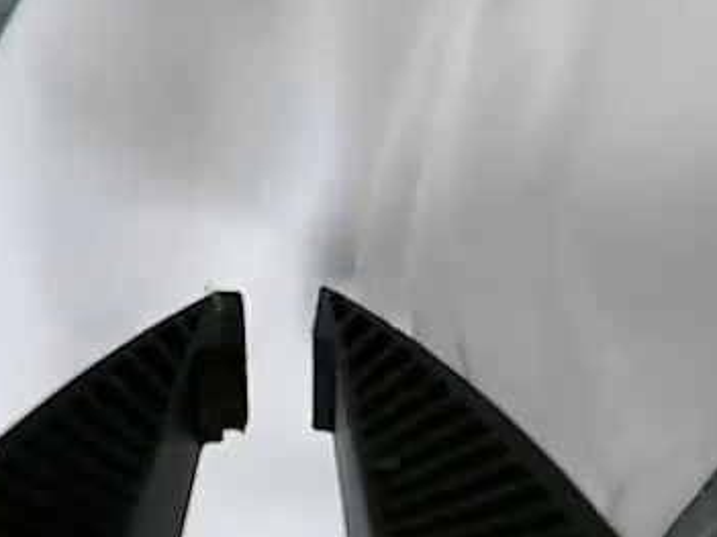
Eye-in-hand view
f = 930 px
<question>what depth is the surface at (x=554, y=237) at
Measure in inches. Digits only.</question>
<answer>5.6</answer>
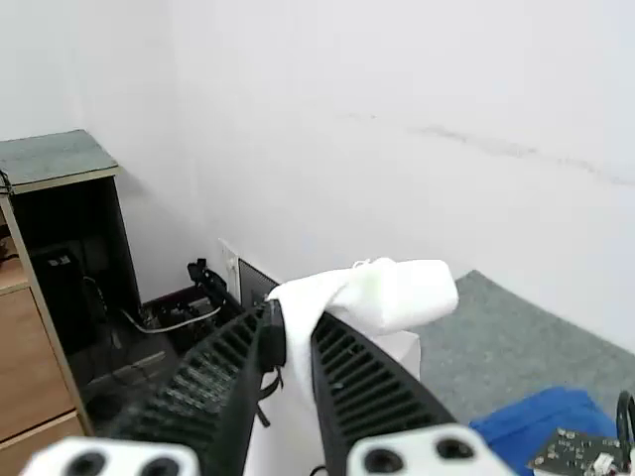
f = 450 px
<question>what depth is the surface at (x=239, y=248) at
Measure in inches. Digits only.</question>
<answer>58.3</answer>
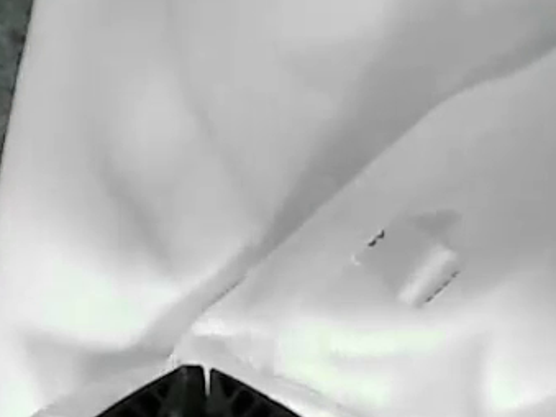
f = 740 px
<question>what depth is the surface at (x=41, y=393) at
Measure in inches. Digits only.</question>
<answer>6.4</answer>
